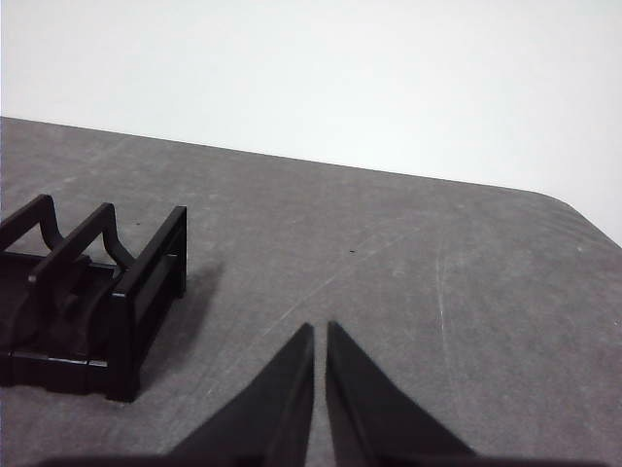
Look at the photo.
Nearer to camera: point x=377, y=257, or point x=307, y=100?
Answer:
Point x=377, y=257 is nearer the lens.
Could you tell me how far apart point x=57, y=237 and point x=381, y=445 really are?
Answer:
My estimate is 33.8 cm.
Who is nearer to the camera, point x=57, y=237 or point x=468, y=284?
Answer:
Point x=57, y=237, it seems.
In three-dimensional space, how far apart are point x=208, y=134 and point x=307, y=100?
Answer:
My estimate is 17.2 cm.
